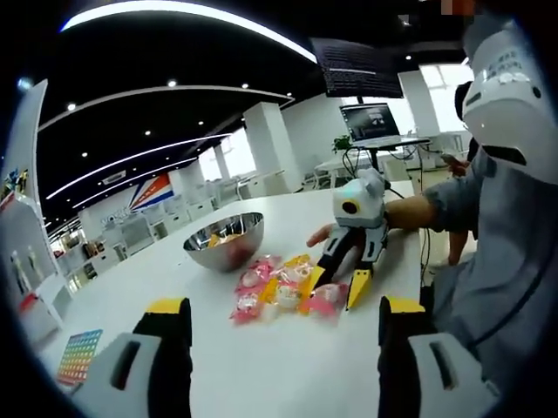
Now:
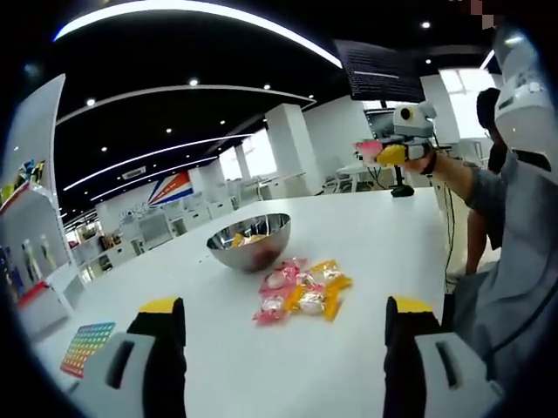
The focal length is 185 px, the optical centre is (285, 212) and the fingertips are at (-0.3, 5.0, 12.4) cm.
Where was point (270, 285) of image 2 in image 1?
[245, 284]
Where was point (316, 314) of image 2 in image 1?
[290, 311]
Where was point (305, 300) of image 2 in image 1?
[279, 297]
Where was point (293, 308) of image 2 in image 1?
[267, 305]
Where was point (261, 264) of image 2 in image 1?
[235, 263]
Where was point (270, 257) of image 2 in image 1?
[245, 256]
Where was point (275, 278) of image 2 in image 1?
[249, 276]
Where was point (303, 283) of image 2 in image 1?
[277, 280]
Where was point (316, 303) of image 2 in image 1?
[290, 299]
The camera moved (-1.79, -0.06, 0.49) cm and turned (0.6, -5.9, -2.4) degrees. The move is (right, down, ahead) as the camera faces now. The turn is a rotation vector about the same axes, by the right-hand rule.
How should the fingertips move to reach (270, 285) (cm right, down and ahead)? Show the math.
Match in image 1: (245, 284)
Lens distortion: small
Without the rotation = (245, 284) rotated by (-0.6, 5.9, 2.4) degrees = (261, 284)
Shift in x = 261 − 270 = -9 px, too small to triangulate
Depth ≈ 30.8 cm
Right of the camera ≈ -2.7 cm
Down from the camera ≈ 13.0 cm
Offset = (right, down, depth) − fingertips = (-2.7, 13.0, 30.8) − (-0.3, 5.0, 12.4) = (-2.4, 8.0, 18.4) cm
Between the fingers? no
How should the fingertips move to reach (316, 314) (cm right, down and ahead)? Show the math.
Match in image 1: (290, 311)
Lens distortion: too large to triangulate
Depth ≈ 22.9 cm
Right of the camera ≈ 4.3 cm
Down from the camera ≈ 14.5 cm
Offset = (right, down, depth) − fingertips = (4.3, 14.5, 22.9) − (-0.3, 5.0, 12.4) = (4.6, 9.5, 10.5) cm
Between the fingers? no
